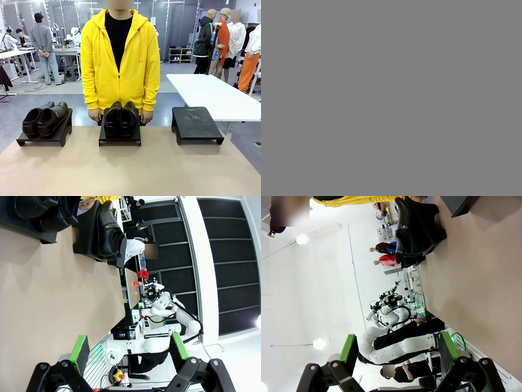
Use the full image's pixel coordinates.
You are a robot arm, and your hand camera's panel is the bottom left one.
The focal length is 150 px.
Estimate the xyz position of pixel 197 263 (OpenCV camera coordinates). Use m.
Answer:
(2.188, -1.072, 4.374)

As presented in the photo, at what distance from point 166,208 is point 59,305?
5.614 metres

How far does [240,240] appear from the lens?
151.87 inches

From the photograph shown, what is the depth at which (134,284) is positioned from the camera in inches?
103.77

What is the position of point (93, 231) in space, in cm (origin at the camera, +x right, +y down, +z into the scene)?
(-14.6, -25.7, 53.6)

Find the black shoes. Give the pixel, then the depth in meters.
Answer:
(103, 231), 0.543 meters

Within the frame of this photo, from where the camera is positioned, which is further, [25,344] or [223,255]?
[223,255]

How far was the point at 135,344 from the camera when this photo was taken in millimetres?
1018

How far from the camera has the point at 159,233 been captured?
16.197 feet

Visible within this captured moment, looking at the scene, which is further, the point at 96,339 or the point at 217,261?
the point at 217,261

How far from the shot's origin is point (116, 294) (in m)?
1.073

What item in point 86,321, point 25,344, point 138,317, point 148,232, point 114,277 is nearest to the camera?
point 25,344

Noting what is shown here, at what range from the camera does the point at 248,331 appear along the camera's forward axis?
4041 millimetres

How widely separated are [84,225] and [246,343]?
5.418 meters

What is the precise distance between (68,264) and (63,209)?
28.9cm

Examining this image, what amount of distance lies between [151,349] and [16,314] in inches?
34.09

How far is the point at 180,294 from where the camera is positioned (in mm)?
4960

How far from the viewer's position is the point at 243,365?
285.8cm
